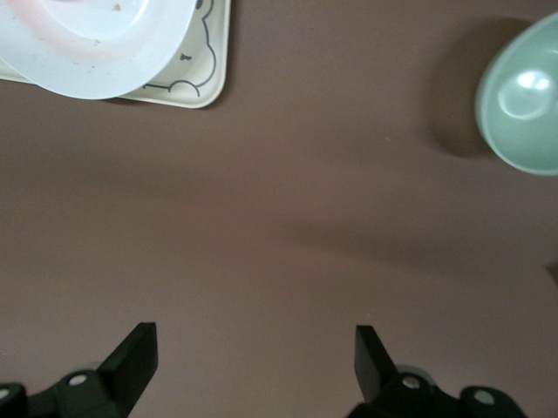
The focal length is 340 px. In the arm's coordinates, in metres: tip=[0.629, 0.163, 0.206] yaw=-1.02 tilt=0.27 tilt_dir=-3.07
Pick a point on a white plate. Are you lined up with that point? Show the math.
White plate: at (80, 48)
Going straight down, the gripper lands at: (294, 196)
Error right in the image ≈ -0.207 m
Error up in the image ≈ 0.150 m
Image right, in the arm's axes = (cos(yaw), sin(yaw)) = (cos(-1.02), sin(-1.02)) = (0.523, -0.852)
Image up, in the arm's axes = (-sin(yaw), cos(yaw)) = (0.852, 0.523)
Move = error right × image right + error up × image up = -0.207 × (0.523, -0.852) + 0.150 × (0.852, 0.523) = (0.020, 0.255) m
Target = tip + move = (0.629, 0.163) + (0.020, 0.255) = (0.649, 0.418) m
Distance to move = √(0.020² + 0.255²) = 0.256 m
Lined up (within 0.02 m)? 0.256 ≥ 0.02, so no
